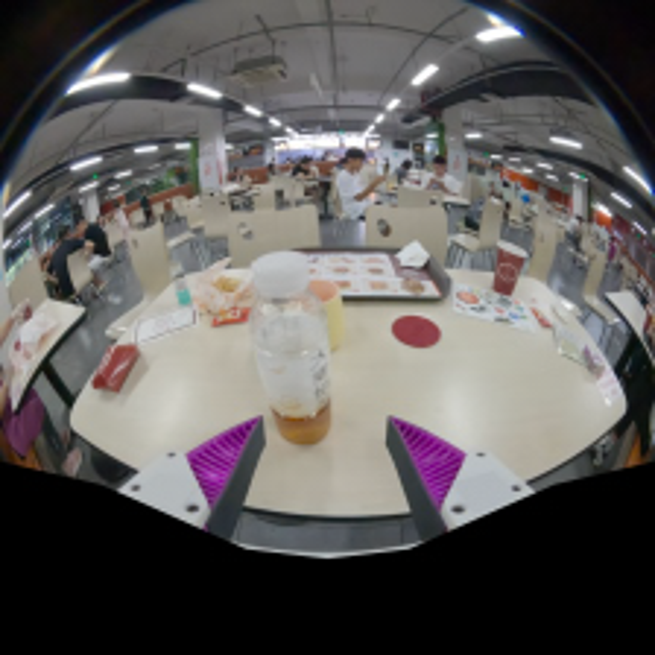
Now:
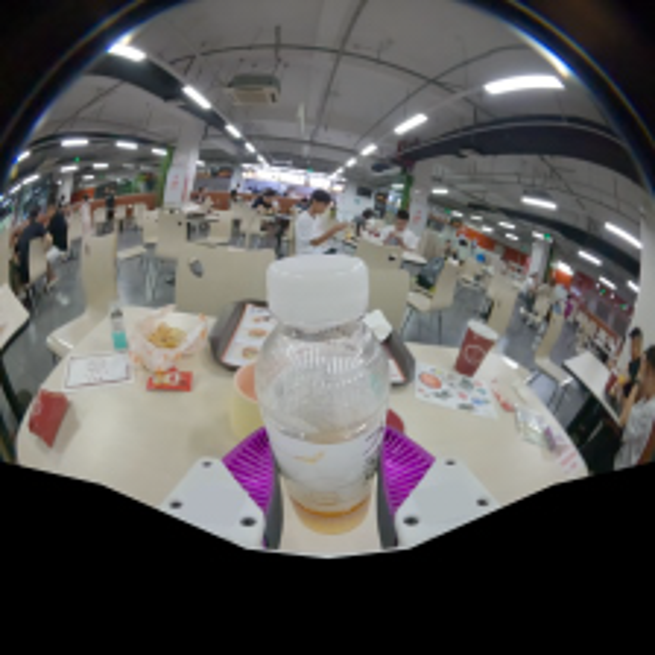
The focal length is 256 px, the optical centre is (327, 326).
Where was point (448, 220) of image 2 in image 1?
[489, 164]
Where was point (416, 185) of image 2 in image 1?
[449, 132]
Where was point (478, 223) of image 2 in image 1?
[517, 165]
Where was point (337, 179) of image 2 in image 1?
[371, 136]
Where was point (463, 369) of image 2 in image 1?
[500, 288]
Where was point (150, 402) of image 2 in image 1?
[216, 334]
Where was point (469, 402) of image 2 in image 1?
[506, 316]
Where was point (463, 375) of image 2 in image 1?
[501, 294]
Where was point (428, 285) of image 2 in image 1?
[475, 226]
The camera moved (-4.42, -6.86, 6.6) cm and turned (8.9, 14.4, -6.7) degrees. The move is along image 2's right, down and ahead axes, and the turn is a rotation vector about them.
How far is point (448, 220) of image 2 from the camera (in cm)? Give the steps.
Match in image 1: (489, 164)
Lens distortion: too large to triangulate
Estimated depth ≈ 641.8 cm
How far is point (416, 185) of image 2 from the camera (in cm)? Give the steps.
Match in image 1: (449, 132)
Lens distortion: too large to triangulate
Estimated depth ≈ 588.3 cm
